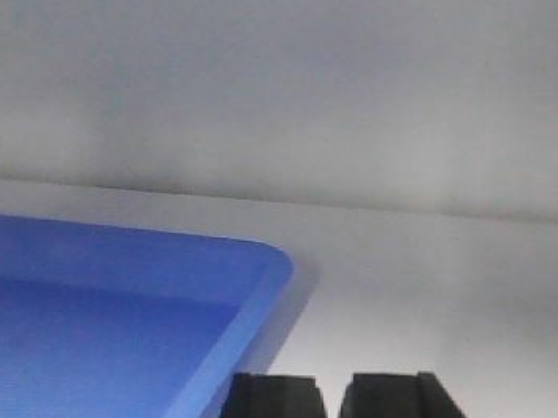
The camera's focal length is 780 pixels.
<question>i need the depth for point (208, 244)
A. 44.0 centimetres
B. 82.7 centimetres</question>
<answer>A</answer>
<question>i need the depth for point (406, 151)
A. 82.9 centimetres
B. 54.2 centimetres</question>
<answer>B</answer>
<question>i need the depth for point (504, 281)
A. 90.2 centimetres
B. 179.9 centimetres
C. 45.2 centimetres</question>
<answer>C</answer>
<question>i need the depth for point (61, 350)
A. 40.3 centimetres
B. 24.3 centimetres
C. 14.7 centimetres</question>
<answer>A</answer>
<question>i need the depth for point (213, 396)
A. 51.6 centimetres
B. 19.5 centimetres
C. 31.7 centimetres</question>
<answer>C</answer>
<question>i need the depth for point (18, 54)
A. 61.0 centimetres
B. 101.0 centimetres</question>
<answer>A</answer>
